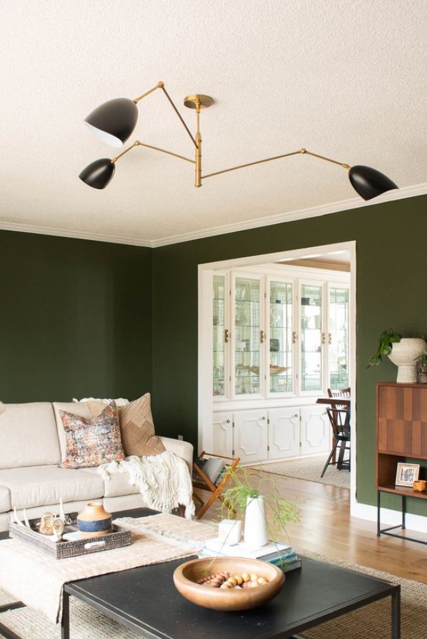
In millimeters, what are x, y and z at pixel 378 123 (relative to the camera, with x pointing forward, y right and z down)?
(3476, 855, -1016)

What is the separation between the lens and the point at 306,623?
2.15m

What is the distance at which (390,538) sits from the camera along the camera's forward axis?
4582mm

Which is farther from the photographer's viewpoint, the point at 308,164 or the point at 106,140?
the point at 308,164

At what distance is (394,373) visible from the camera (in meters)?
4.96

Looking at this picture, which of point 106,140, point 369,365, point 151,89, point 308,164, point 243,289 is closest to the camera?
point 106,140

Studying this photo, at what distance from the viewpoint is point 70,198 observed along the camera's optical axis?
5.22 meters

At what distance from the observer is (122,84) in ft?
9.81

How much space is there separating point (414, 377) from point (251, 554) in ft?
7.96

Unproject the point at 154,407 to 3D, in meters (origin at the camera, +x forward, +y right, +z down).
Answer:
(7.28, -0.65, 0.97)

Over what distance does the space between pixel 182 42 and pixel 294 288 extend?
5.71m

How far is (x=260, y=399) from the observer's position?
25.2 ft

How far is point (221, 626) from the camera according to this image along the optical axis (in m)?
2.12

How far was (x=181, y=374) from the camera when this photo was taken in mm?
6956

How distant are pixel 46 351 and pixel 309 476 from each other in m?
2.99

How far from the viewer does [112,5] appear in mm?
2298

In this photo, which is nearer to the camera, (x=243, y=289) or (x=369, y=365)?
(x=369, y=365)

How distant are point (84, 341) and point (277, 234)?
2264 mm

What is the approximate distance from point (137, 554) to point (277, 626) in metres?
0.90

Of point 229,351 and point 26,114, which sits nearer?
point 26,114

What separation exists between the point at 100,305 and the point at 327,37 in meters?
4.74

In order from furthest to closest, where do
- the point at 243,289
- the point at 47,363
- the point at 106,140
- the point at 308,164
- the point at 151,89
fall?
1. the point at 243,289
2. the point at 47,363
3. the point at 308,164
4. the point at 151,89
5. the point at 106,140

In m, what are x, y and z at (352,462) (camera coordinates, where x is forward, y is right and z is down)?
(5.24, 1.10, 1.14)
